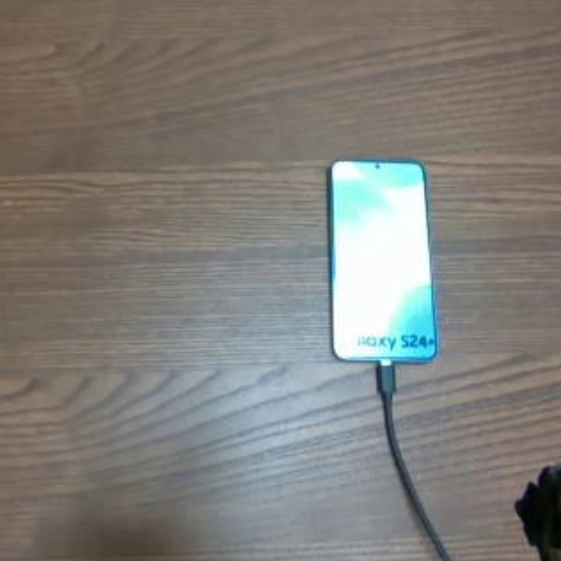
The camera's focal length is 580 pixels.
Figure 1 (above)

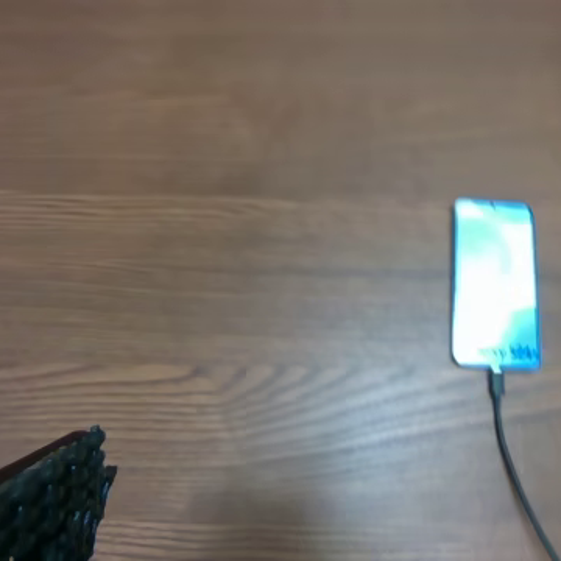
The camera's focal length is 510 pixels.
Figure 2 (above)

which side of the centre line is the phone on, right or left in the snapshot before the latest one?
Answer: right
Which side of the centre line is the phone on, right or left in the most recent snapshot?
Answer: right
